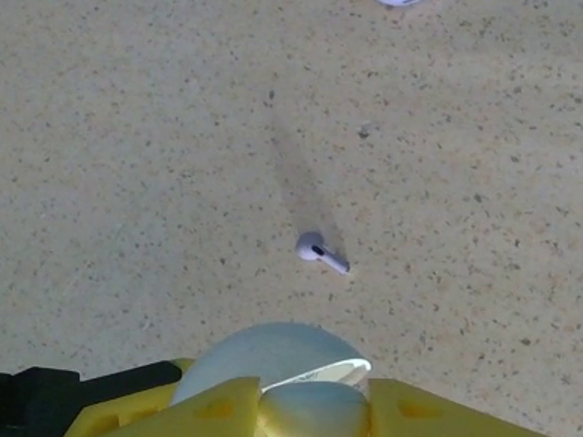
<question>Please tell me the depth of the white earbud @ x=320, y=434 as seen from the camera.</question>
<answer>88 millimetres</answer>
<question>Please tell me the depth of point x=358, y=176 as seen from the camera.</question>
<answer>328 millimetres</answer>
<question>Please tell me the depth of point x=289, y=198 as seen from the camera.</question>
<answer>346 millimetres</answer>
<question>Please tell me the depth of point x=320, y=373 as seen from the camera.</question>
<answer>123 millimetres</answer>
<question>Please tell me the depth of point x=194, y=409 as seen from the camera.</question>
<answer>81 millimetres</answer>
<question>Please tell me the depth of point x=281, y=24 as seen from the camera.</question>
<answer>353 millimetres</answer>
